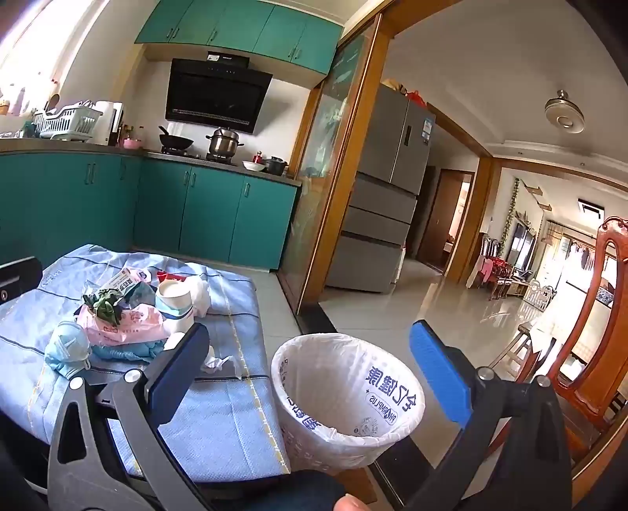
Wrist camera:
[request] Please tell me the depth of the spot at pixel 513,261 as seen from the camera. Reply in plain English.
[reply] It's 3.89 m away.
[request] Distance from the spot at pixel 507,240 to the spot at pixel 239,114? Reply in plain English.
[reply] About 5.08 m, straight-line.
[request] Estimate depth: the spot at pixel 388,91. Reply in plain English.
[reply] Roughly 1.59 m from the viewpoint.
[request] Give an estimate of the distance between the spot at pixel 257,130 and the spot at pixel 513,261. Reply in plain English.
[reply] Approximately 5.43 m.
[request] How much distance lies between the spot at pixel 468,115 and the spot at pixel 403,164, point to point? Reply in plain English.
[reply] Just about 1.93 m.
